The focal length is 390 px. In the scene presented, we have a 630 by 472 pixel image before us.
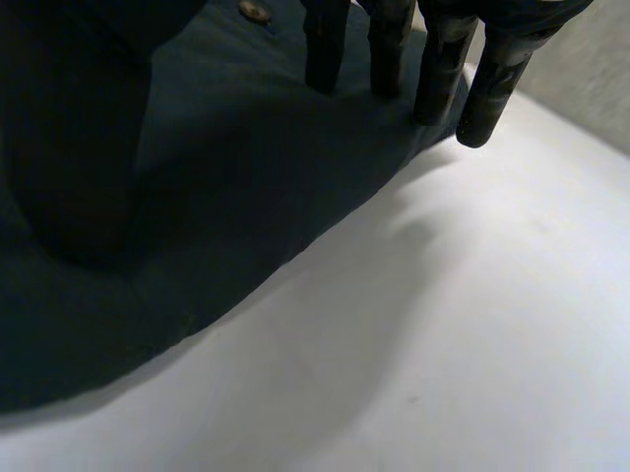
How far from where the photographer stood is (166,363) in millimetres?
225

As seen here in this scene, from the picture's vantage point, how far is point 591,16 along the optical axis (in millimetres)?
465

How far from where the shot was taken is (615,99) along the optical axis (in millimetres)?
470

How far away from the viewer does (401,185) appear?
1.165ft

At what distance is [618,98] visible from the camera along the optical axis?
468 millimetres

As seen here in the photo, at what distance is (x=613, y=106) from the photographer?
473 millimetres

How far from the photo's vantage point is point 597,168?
44.3 cm
